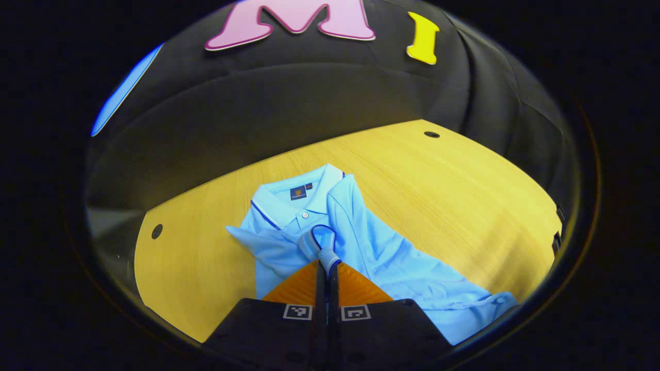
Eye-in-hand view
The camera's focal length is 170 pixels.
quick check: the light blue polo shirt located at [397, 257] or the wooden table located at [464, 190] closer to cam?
The light blue polo shirt
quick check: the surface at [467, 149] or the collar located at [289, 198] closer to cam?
The collar located at [289, 198]
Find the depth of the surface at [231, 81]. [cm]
19.7 cm
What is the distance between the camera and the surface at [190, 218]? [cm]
25.5 cm
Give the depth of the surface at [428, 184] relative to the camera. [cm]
25.9 cm
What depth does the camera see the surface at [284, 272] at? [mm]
167 mm
